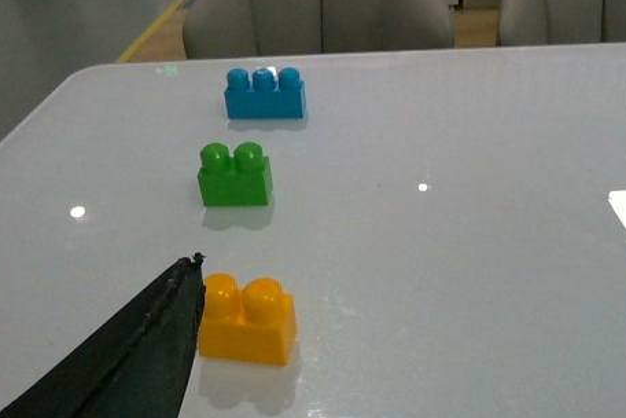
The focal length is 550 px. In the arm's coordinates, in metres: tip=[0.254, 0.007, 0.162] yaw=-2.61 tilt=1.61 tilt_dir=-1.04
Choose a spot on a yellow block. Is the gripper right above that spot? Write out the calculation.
Yellow block: at (247, 321)
Going straight down, the gripper lands: below the image
Offset right in the image: about -0.079 m
Offset up in the image: about 0.185 m
Image right, in the arm's axes = (cos(yaw), sin(yaw)) = (cos(-2.61), sin(-2.61)) = (-0.862, -0.507)
Image up, in the arm's axes = (-sin(yaw), cos(yaw)) = (0.507, -0.862)
Move = offset right * image right + offset up * image up = -0.079 * (-0.862, -0.507) + 0.185 * (0.507, -0.862) = (0.162, -0.119) m
Target = tip + move = (0.254, 0.007) + (0.162, -0.119) = (0.416, -0.112) m
Distance to move = sqrt(0.162^2 + (-0.119)^2) = 0.201 m
Lined up (within 0.02 m)? 0.201 >= 0.02, so no
